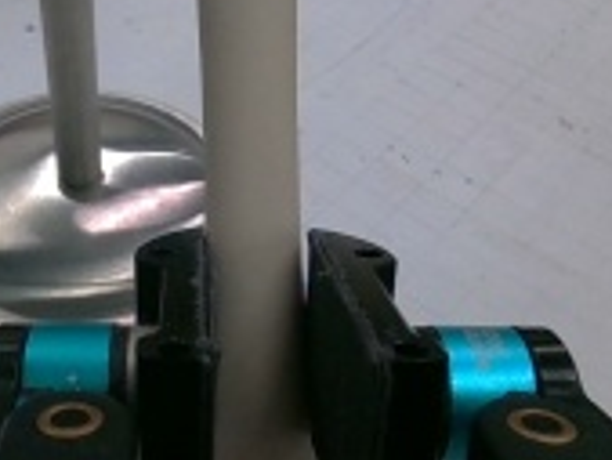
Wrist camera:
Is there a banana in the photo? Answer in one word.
No

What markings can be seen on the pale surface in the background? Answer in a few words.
Faint scratches and dark specks

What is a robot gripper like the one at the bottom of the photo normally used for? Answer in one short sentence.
It is used for grasping and holding objects.

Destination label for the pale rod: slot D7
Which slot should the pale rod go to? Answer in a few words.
Slot D7

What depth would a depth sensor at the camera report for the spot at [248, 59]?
97 millimetres

